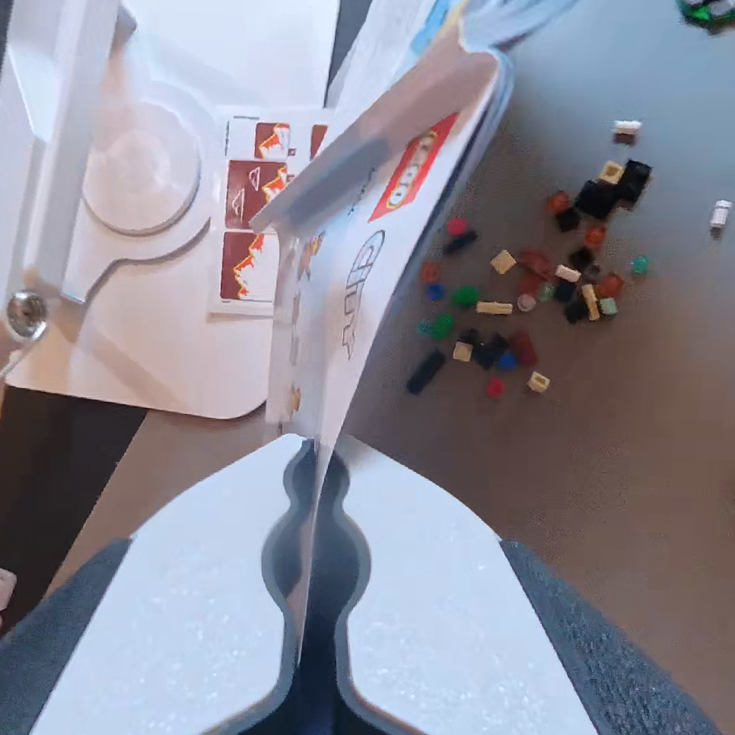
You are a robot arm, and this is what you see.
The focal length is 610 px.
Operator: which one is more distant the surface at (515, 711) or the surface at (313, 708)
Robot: The surface at (313, 708).
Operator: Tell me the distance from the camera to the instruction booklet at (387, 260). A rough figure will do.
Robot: About 118 mm.
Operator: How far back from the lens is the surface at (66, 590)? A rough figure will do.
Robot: About 78 mm.
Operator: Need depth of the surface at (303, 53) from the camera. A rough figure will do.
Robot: About 325 mm.
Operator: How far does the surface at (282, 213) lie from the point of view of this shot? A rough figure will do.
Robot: About 179 mm.
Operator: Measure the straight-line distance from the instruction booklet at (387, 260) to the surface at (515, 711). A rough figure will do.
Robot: About 79 mm.
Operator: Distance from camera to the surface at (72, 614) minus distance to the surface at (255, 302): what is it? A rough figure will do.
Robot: About -233 mm.
